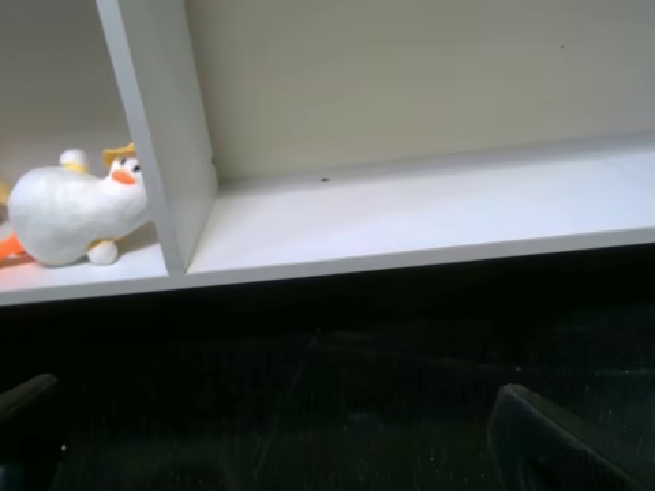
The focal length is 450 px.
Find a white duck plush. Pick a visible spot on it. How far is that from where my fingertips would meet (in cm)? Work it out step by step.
Where the fingertips would meet: pixel (280, 387), depth ≈ 9.9 cm
White duck plush: pixel (77, 210), depth ≈ 32.8 cm
Forward = object depth - fingertip depth = 32.8 - 9.9 = 22.9 cm
Right of the fingertips ≈ -14.9 cm
Down from the fingertips ≈ -5.9 cm
Distance = sqrt(forward^2 + right^2 + down^2) = sqrt(22.9^2 + (-14.9)^2 + (-5.9)^2) = 28.0 cm
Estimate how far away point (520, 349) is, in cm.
33.1
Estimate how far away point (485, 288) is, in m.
0.401
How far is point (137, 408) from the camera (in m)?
0.331
